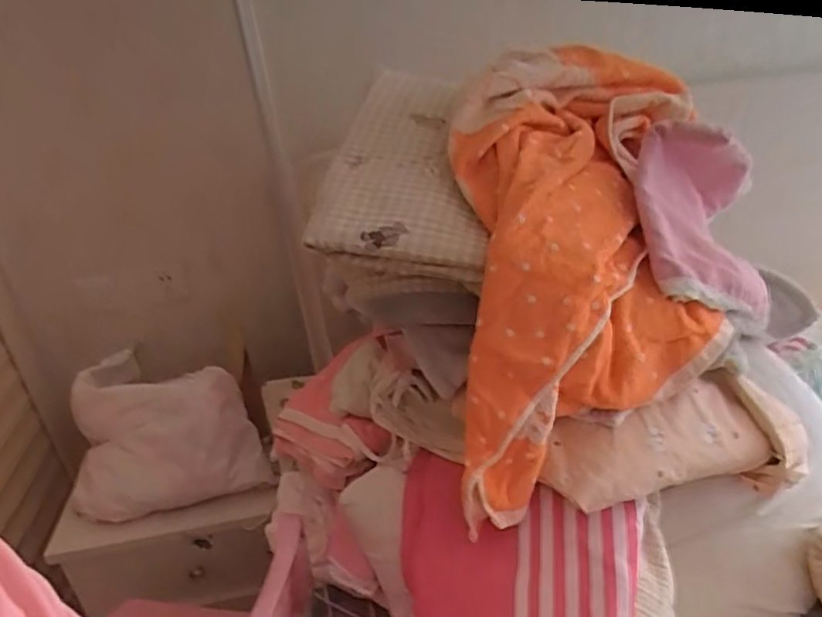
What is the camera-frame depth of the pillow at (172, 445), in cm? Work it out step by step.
Edge pixels: (75, 480), (274, 480)
True size across the line of sight ~ 37.2 cm
Size in pixels = 274 - 75 = 199 px
Focal length ~ 600 px
Depth = focal length * true size / size in pixels = 600 * 37.2 / 199 = 112.2 cm
